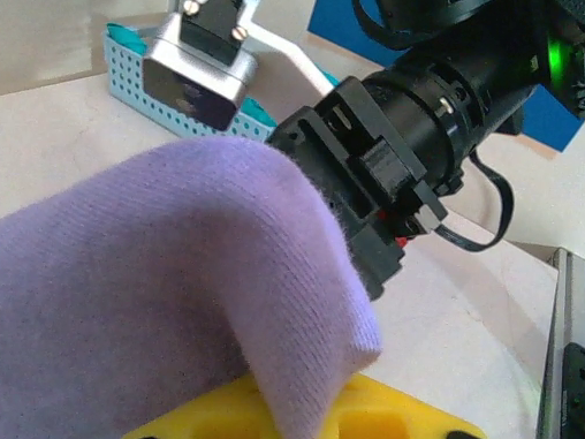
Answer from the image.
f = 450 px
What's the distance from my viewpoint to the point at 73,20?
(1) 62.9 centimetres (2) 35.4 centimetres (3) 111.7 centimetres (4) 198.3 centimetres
1
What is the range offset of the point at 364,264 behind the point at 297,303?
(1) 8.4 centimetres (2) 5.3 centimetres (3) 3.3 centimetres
1
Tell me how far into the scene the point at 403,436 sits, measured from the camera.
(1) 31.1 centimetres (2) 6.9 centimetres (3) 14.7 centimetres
2
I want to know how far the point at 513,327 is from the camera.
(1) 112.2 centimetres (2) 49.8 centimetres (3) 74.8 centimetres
2
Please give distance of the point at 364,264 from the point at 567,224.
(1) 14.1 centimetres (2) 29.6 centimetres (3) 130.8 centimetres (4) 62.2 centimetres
4
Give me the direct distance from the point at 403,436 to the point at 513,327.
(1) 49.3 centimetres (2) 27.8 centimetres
1
